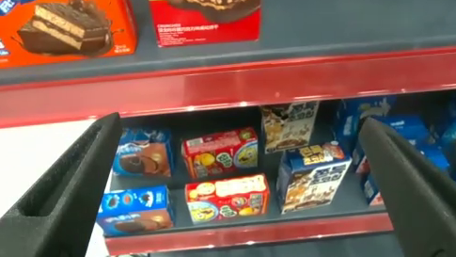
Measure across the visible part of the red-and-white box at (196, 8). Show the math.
Actual size ≈ 9.2 cm
Edge pixels: (150, 8), (259, 8)
Size in the image = 259 − 150 = 109 px
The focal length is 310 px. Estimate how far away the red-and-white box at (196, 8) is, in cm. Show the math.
Depth = focal length × actual size ÷ size in the image = 310 × 9.2 ÷ 109 = 26.2 cm
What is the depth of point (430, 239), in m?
0.09
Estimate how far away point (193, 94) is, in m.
0.28
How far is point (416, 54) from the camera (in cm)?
28.6
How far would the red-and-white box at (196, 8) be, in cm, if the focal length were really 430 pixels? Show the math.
Depth = focal length × actual size ÷ size in the image = 430 × 9.2 ÷ 109 = 36.3 cm
